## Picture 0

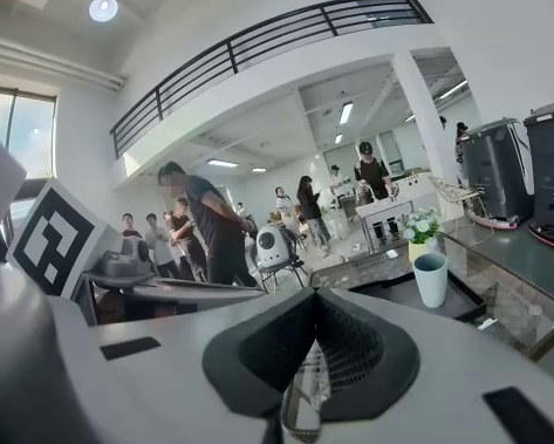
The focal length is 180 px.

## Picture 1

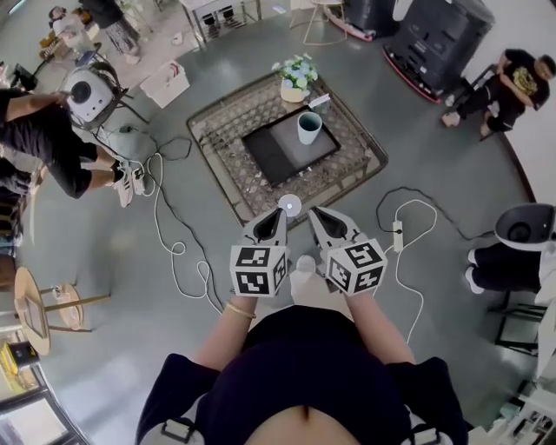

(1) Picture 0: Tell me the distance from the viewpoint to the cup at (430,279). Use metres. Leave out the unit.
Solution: 0.29
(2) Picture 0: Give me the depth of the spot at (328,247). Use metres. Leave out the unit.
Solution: 3.40
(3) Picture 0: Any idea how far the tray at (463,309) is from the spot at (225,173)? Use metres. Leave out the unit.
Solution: 5.86
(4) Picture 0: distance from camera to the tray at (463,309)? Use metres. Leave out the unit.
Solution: 0.25
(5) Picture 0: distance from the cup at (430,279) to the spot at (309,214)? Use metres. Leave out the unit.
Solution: 2.91
